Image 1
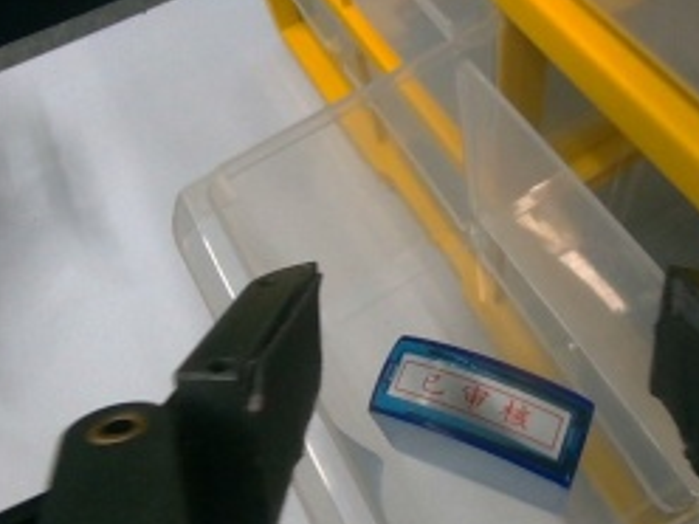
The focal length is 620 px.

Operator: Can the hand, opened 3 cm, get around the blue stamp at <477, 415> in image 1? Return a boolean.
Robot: true
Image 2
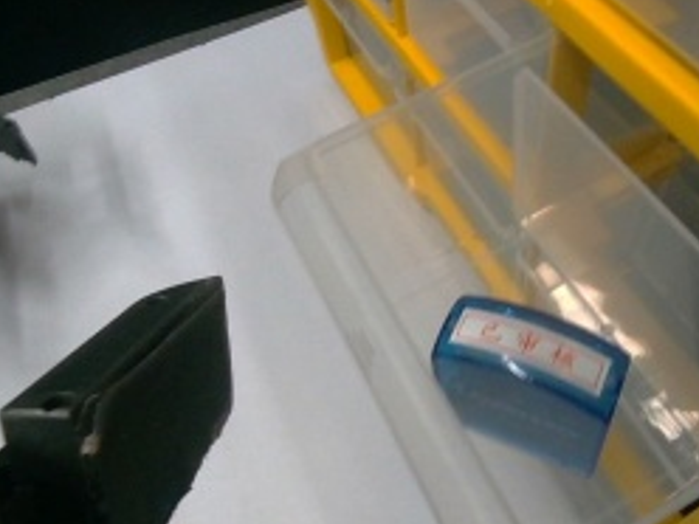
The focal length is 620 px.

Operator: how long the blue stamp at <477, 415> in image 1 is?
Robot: 4.5 cm or so.
